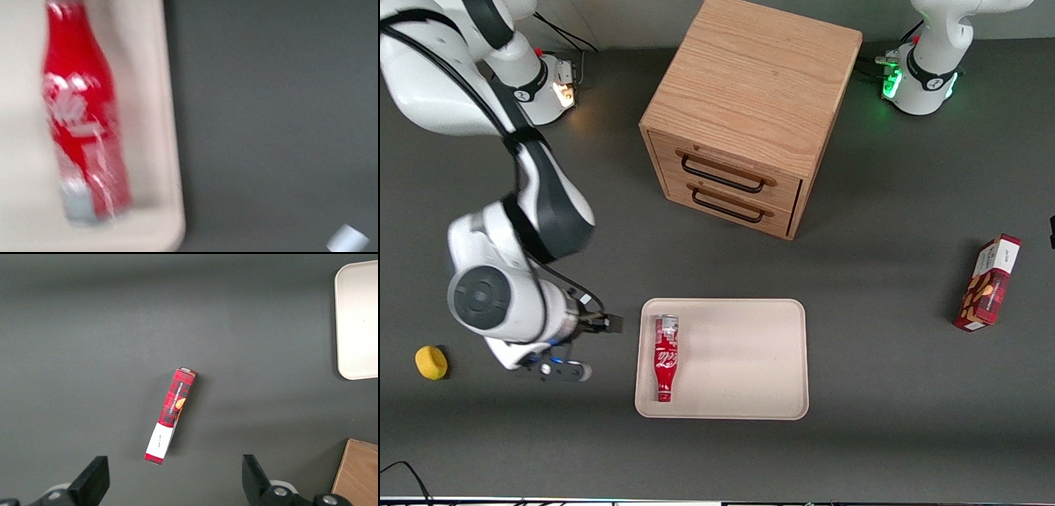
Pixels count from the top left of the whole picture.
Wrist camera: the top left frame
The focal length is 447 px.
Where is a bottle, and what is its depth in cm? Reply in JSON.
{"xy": [83, 129], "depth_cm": 32.0}
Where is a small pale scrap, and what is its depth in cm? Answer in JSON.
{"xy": [347, 242], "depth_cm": 39.3}
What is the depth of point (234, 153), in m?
0.377
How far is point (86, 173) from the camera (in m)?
0.330
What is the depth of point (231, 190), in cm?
38.4
